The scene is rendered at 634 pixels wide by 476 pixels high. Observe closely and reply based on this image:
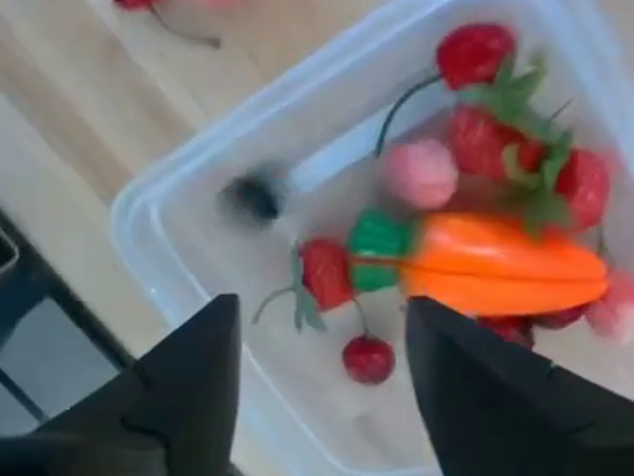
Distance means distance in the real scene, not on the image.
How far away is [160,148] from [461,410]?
0.688ft

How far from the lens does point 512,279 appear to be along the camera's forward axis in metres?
0.209

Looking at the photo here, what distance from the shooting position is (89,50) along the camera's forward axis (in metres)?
0.244

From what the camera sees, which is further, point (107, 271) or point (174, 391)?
point (107, 271)

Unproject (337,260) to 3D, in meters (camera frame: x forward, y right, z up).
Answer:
(0.227, 0.008, -0.009)

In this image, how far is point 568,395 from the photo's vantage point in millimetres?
69

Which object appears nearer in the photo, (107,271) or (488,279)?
(488,279)

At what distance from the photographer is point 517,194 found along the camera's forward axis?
19.3cm

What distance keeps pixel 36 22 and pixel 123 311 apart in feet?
0.521

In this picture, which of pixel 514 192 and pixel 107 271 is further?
pixel 107 271

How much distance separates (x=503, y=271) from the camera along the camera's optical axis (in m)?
0.207

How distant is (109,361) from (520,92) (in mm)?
276

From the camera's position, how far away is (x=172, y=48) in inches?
9.18

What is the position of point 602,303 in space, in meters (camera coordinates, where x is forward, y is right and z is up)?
(0.216, 0.109, -0.025)

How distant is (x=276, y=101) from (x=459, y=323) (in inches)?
4.27

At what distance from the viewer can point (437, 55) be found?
0.189 m

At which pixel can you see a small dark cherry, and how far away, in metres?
[369, 357], 0.261 metres

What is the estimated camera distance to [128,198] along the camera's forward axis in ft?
0.676
